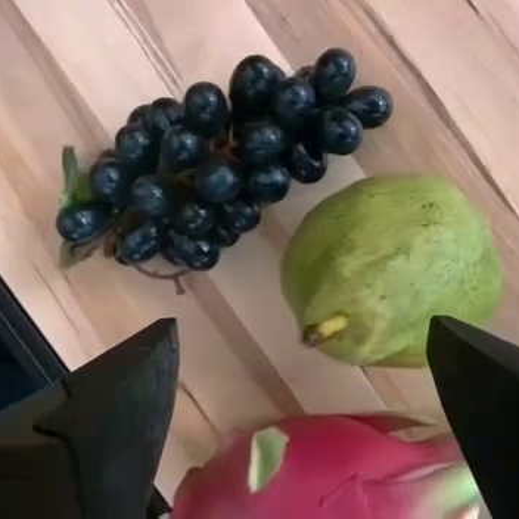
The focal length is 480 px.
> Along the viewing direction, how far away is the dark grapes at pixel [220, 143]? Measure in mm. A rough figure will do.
around 189 mm
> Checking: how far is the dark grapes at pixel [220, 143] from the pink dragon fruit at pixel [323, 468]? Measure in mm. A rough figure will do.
around 129 mm
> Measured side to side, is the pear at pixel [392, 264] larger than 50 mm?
yes
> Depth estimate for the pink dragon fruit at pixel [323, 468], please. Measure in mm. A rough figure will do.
around 174 mm
